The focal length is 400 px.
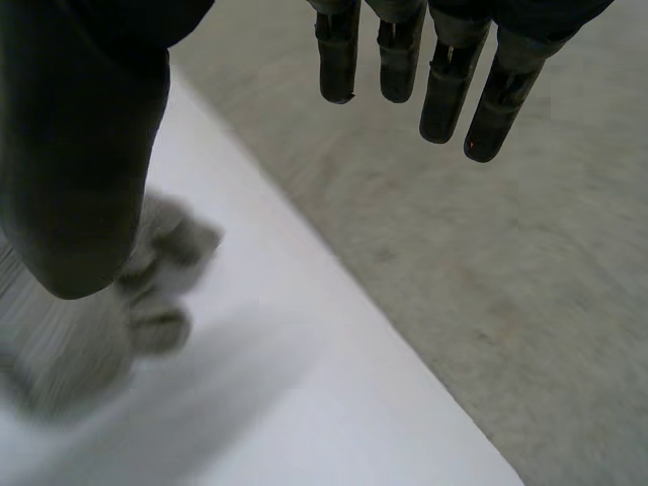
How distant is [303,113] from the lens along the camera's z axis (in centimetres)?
72.4

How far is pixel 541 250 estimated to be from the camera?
23.23 inches

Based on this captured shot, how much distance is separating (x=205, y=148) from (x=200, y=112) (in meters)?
0.109

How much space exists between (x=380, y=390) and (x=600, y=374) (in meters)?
0.327

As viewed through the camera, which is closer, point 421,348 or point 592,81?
point 592,81

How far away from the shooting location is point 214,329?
0.464 m

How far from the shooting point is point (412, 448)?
52.9 cm

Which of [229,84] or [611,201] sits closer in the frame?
[611,201]

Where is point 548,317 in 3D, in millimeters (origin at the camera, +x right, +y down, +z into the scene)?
(343, 117, 597)

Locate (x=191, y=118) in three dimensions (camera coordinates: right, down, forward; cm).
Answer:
(-23.3, -21.9, 72.2)

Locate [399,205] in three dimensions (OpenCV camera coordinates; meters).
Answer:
(0.133, -0.058, 0.671)

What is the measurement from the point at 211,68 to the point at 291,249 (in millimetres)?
425

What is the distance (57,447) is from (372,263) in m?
0.503

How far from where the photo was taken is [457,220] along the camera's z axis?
0.636 meters

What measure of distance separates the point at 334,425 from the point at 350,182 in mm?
395

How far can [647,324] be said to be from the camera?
547 millimetres

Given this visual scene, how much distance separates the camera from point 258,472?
0.399 m

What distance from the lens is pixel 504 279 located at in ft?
2.023

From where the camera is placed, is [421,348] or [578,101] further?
[421,348]

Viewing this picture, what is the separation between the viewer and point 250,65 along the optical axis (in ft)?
2.485

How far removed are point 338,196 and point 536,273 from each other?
0.340m
